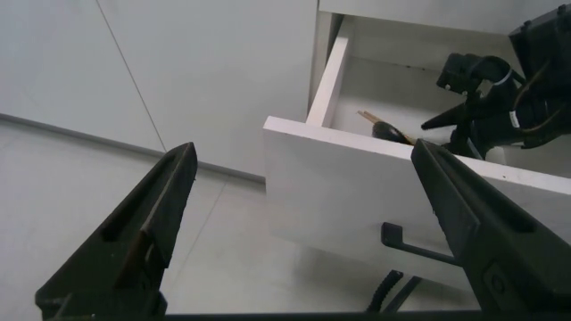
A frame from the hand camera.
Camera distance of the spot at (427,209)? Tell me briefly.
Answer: Somewhere near 28.8 cm.
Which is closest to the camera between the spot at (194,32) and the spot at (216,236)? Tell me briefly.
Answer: It's the spot at (194,32).
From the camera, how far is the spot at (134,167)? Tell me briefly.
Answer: It's roughly 95.6 cm from the lens.
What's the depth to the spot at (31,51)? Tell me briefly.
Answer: 65.9 cm from the camera.
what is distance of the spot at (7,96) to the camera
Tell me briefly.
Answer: 83.2 cm, roughly.
